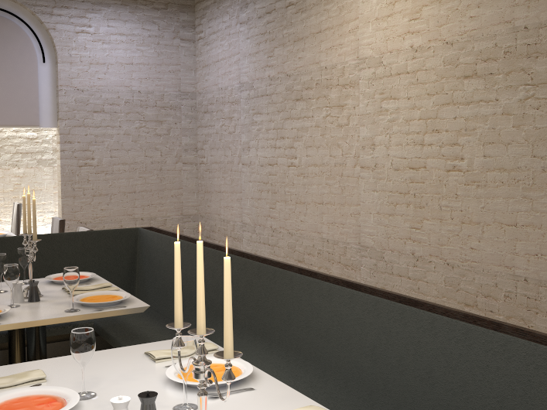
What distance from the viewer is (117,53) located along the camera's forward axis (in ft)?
30.6

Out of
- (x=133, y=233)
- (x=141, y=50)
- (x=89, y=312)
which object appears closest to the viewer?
(x=89, y=312)

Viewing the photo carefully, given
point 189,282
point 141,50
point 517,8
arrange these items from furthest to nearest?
point 141,50 > point 517,8 > point 189,282

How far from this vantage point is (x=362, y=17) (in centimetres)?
636

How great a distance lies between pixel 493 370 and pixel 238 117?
6838 mm

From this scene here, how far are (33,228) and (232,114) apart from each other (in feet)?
17.4

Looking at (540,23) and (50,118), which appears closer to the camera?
(540,23)

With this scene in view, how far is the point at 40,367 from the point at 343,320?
48.8 inches

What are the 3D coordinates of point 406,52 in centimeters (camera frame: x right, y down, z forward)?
(115, -131, 585)

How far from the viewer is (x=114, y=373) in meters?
2.63

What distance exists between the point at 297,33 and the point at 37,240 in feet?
14.3

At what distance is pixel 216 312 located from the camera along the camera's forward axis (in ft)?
13.5

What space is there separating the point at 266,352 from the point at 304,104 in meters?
4.23

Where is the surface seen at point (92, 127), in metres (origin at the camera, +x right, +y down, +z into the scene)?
(-2.44, -1.05, 9.23)

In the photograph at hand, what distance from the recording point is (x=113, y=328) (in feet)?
14.9

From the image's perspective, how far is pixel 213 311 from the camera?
414 cm

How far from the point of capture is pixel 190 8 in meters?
9.80

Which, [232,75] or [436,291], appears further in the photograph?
[232,75]

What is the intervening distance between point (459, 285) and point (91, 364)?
137 inches

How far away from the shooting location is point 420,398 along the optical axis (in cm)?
253

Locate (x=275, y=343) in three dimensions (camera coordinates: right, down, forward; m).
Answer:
(0.01, 0.70, 3.48)

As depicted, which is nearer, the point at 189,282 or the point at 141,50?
the point at 189,282

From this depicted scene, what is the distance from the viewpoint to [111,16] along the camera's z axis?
9.25 metres
